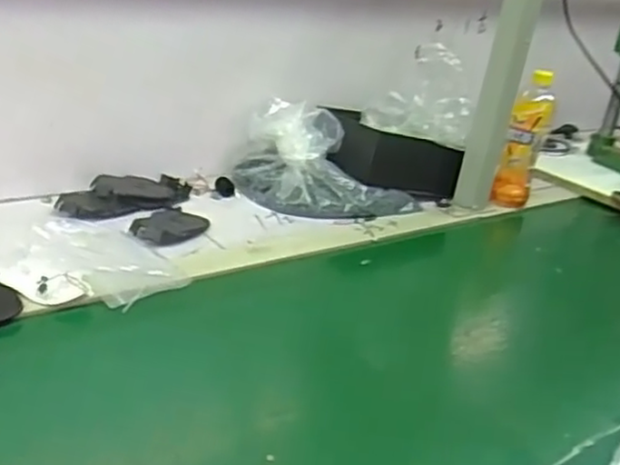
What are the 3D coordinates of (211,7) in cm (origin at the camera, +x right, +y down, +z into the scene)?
(-15.3, -34.7, 105.3)

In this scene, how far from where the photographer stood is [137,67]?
1030mm

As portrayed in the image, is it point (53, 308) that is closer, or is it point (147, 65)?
point (53, 308)

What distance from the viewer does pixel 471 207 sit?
108.8 cm

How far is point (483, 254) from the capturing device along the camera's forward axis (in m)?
1.12

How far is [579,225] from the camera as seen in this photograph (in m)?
1.26

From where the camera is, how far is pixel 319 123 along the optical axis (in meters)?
1.09

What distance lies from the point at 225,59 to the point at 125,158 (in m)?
0.22

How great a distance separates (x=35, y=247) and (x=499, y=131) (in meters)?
0.69

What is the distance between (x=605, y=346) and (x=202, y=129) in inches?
31.03

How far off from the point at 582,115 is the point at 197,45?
990 millimetres

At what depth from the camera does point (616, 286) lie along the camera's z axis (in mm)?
1211

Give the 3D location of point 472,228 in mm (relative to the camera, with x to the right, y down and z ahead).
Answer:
(261, -7, 1117)

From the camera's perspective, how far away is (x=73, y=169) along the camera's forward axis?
1018mm

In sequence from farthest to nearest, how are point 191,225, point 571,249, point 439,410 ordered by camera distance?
1. point 571,249
2. point 439,410
3. point 191,225

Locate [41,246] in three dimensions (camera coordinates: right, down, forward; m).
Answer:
(-0.296, 0.016, 0.743)

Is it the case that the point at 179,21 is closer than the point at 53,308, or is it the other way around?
the point at 53,308

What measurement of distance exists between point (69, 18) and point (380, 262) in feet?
1.89

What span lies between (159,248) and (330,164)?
34.9cm

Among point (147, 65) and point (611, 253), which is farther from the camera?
point (611, 253)

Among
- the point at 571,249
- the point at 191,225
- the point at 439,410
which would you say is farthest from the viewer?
the point at 571,249

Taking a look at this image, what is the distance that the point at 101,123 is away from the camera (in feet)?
3.35

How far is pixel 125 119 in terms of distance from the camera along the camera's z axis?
1.04 m
